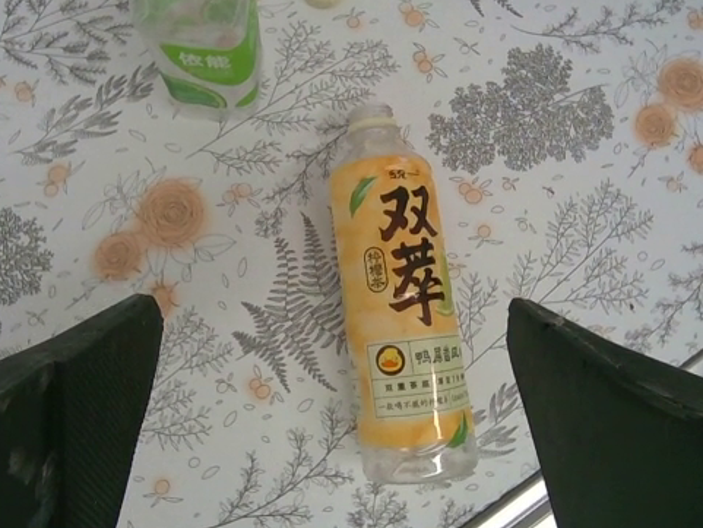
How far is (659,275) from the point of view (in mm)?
383

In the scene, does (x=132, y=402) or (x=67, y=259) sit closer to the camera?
(x=132, y=402)

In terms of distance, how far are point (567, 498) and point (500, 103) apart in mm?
318

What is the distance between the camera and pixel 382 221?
308 millimetres

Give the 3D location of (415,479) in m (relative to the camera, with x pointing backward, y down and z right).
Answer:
(-0.293, 0.107, 0.032)

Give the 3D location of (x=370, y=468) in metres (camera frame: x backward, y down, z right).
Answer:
(-0.306, 0.107, 0.010)

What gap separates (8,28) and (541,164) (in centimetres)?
37.2

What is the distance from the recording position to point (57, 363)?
0.097 meters

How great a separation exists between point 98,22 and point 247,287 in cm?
20.9

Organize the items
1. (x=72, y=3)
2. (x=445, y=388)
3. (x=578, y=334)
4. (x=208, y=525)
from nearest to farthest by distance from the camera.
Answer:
(x=578, y=334)
(x=445, y=388)
(x=208, y=525)
(x=72, y=3)

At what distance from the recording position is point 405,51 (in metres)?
0.390

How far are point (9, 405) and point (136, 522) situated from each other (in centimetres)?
29.1

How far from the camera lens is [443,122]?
38.5 cm

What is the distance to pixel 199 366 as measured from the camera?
0.347 meters

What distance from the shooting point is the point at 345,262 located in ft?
1.048

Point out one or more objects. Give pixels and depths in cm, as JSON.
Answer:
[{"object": "amber bottle", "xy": [405, 323], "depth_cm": 30.0}, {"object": "short green bottle", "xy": [198, 6], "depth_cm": 25.9}]

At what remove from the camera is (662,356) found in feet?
1.232

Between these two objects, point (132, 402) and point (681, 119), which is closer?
point (132, 402)
